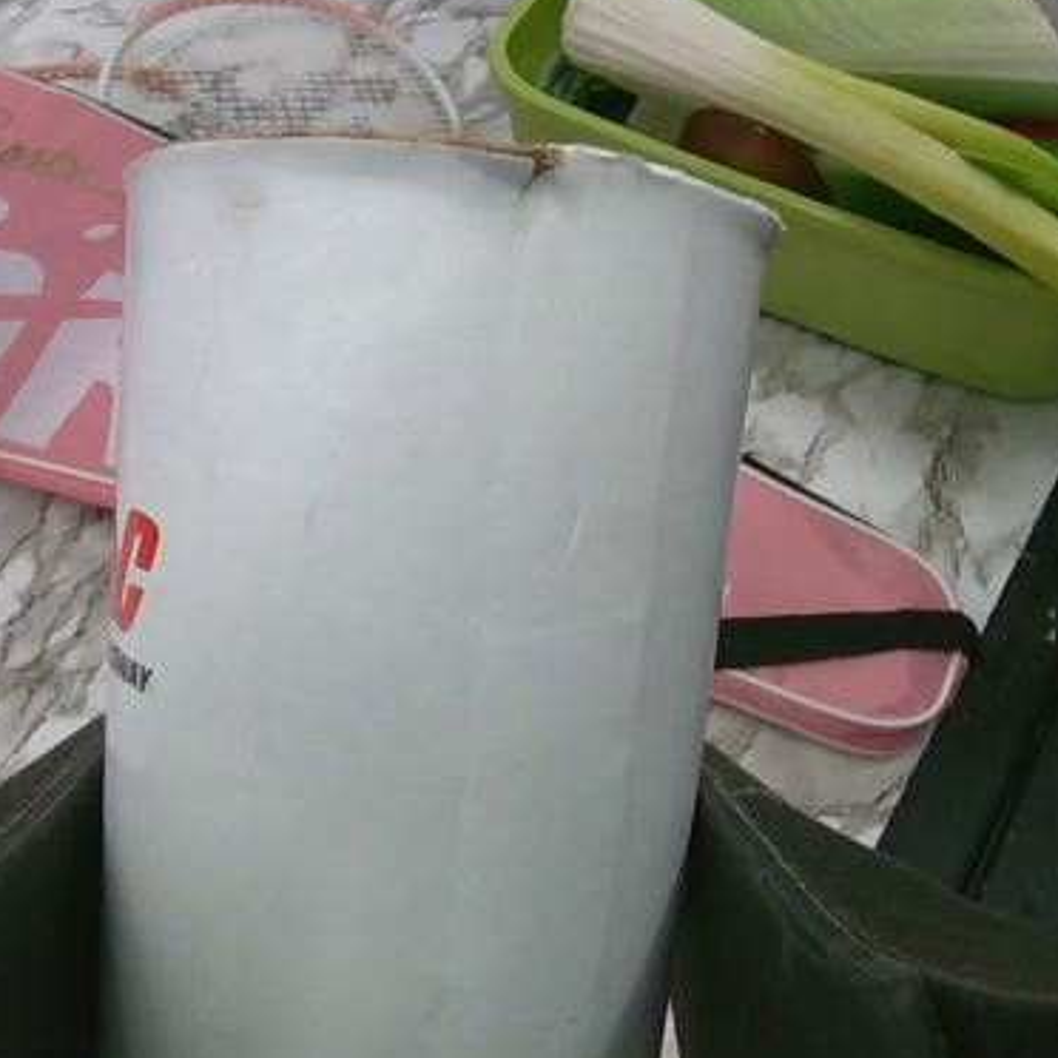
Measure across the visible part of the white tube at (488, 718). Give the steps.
Real span ~ 5.4 cm
Edge pixels: (112, 702), (700, 728)
Apparent span = sqrt((700 - 112)**2 + (728 - 702)**2) = 589 px
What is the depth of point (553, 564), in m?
0.088
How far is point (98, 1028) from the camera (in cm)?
11.5
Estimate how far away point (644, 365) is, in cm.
8.9
